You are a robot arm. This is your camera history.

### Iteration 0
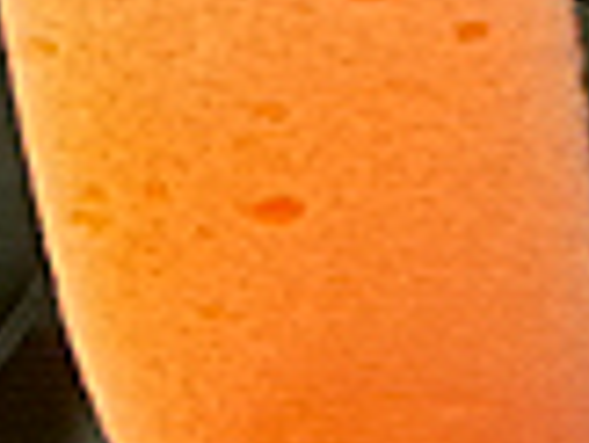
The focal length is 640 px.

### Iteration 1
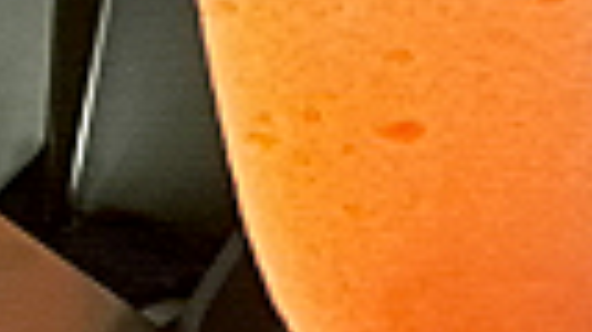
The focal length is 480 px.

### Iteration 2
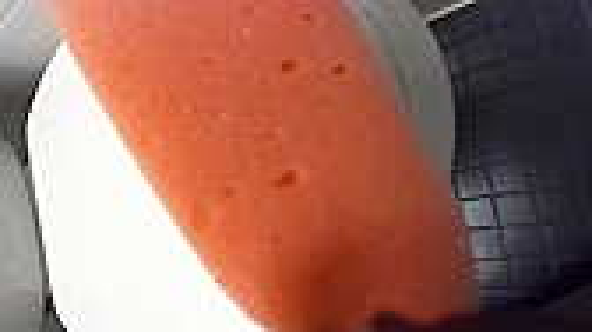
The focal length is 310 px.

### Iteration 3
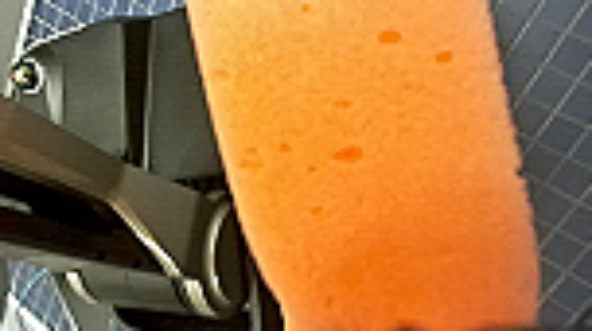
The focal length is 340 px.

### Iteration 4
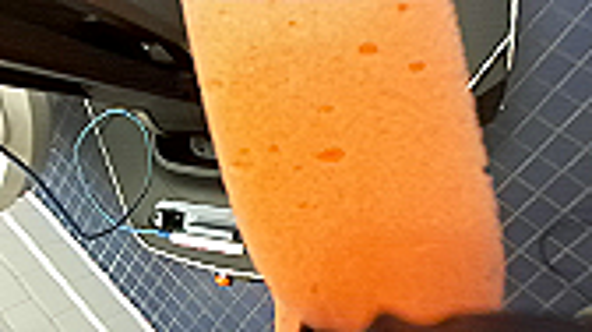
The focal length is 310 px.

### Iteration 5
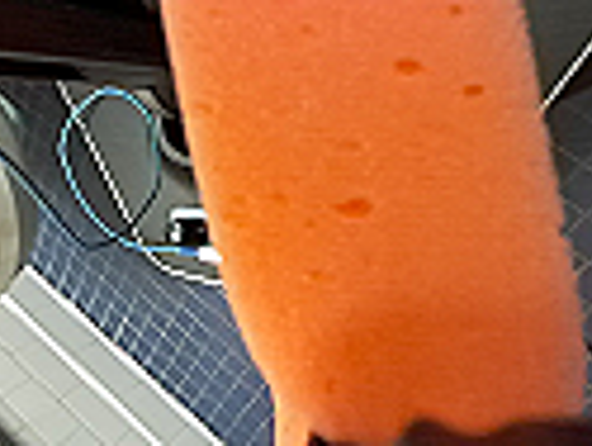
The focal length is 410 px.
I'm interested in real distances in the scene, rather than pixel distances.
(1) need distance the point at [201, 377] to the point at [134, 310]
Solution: 0.233 m
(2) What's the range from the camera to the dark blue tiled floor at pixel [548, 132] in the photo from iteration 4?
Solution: 0.559 m
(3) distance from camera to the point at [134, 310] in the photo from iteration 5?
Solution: 1.024 m
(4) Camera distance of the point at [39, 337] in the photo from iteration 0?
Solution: 0.223 m
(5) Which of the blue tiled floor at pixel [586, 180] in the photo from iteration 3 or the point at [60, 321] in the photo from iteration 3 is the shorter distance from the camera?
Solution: The blue tiled floor at pixel [586, 180] in the photo from iteration 3
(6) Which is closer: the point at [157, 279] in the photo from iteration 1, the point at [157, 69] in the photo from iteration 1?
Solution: The point at [157, 279] in the photo from iteration 1
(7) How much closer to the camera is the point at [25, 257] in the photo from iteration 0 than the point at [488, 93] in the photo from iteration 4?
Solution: 0.071 m
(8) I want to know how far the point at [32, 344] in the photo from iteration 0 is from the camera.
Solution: 0.220 m
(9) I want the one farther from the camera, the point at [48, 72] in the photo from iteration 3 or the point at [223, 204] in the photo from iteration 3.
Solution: The point at [48, 72] in the photo from iteration 3
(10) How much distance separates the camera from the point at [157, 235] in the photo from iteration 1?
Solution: 0.339 m
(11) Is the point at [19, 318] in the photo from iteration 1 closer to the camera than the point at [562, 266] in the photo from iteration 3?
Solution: Yep
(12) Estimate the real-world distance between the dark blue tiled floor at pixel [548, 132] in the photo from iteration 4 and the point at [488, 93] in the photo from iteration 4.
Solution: 0.332 m
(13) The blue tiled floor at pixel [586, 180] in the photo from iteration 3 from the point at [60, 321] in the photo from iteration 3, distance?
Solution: 1.321 m
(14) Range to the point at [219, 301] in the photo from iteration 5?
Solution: 0.909 m
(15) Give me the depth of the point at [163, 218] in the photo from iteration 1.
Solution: 0.339 m
